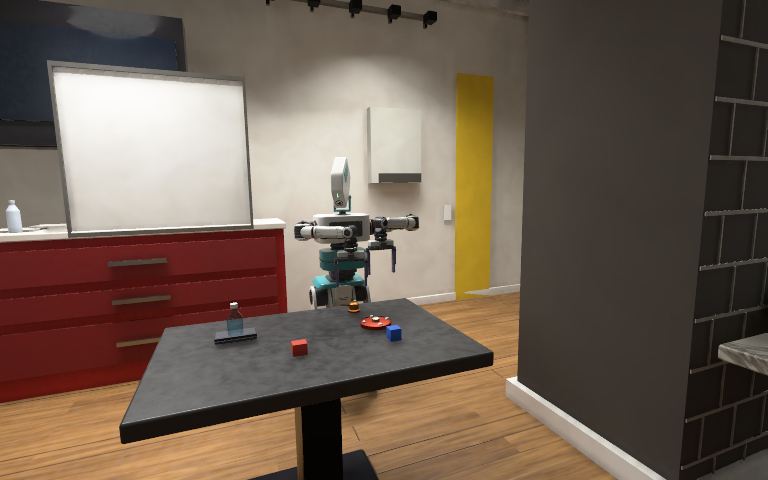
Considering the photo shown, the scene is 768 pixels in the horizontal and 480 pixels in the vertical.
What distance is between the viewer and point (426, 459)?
2.017 metres

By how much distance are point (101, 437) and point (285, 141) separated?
9.241 ft

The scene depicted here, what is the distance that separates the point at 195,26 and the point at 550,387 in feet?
13.466

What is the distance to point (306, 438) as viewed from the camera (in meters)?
1.548

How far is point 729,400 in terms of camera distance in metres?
1.718

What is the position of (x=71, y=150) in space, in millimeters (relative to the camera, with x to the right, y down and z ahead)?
(-2080, -596, 2601)

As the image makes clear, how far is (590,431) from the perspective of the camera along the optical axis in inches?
80.08

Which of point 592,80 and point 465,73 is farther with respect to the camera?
point 465,73

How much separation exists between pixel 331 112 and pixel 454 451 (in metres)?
3.325

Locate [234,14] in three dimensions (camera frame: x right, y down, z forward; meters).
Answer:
(-1.405, -2.119, 3.671)

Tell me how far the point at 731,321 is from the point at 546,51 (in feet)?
5.220

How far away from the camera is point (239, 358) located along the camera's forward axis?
1432 mm

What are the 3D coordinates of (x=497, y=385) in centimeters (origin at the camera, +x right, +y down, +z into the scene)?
(80.1, 102.7, 275.7)

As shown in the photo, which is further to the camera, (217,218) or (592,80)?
(217,218)

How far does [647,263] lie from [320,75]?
3.439 metres

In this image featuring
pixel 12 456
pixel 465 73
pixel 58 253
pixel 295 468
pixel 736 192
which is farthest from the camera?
pixel 465 73

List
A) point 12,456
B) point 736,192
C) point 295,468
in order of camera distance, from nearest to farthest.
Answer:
point 736,192
point 295,468
point 12,456

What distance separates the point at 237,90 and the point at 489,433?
113.38 inches

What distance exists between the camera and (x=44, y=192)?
10.851 feet

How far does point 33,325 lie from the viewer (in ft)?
8.649

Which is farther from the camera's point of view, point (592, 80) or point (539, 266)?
point (539, 266)

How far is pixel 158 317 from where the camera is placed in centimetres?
289.9

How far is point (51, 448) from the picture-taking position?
214.7 cm
